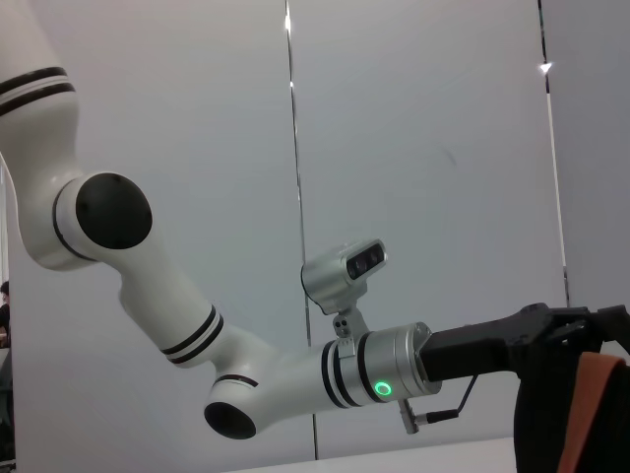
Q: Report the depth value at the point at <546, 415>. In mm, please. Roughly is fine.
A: 367 millimetres
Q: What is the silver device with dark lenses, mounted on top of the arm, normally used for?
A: Capturing images
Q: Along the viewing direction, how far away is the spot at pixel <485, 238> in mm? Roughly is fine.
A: 897 millimetres
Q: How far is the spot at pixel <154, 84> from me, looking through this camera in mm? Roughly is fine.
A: 828 millimetres
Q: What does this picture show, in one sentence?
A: It shows a white robot arm with a camera and a black end attachment in front of a light grey panelled wall.
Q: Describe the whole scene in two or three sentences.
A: A white jointed robot arm with dark round caps and black bands reaches across the view in front of plain pale grey wall panels. A small silver camera is mounted near its end, beside a glowing green ring, and a black gripper-like attachment extends to the right. At the lower right there is something black with an orange-brown strip, and part of a person seems to be visible at the far left edge.
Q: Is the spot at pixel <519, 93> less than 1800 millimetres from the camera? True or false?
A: True
